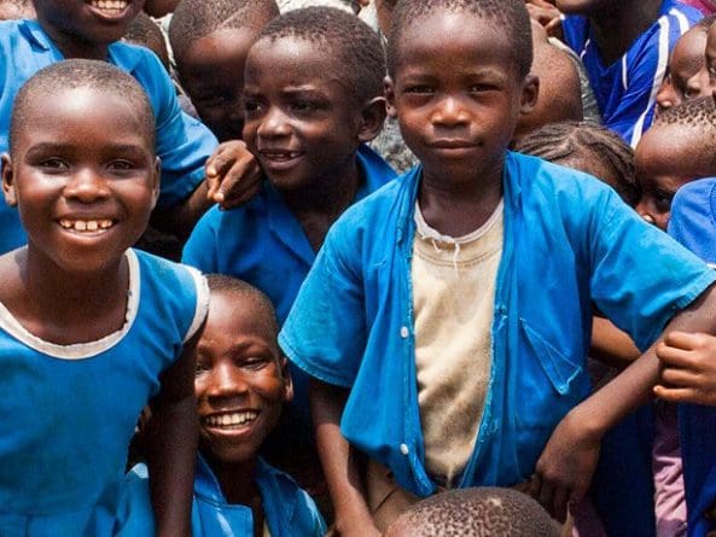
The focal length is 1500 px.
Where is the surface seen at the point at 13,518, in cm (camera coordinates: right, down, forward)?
(-62, 45, 270)

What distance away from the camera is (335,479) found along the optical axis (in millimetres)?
2994

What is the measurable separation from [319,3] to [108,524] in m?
2.47

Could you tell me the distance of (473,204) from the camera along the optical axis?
9.53 feet

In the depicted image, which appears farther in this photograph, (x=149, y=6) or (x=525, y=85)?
(x=149, y=6)

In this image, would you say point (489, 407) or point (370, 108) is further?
point (370, 108)

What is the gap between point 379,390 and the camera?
2906mm

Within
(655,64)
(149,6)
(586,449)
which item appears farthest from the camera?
(149,6)

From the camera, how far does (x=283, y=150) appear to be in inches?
137

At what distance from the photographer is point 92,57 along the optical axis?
150 inches

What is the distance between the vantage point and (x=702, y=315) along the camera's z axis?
2.69 m

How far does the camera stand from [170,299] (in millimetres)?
2841

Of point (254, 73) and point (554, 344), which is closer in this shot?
point (554, 344)

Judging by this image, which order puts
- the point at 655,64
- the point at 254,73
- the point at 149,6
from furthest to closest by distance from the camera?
the point at 149,6 > the point at 655,64 > the point at 254,73

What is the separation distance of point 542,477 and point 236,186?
1119 mm

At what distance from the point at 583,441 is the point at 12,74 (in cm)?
171

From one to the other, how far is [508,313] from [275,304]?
2.97ft

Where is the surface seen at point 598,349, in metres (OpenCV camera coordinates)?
(0.51, 0.17, 3.19)

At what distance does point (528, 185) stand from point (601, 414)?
0.47 metres

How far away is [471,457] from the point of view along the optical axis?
9.35 ft

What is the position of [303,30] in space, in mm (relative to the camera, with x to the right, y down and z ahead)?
(-129, -564, 3548)

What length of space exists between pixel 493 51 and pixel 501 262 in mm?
406

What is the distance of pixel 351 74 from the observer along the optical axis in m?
3.58
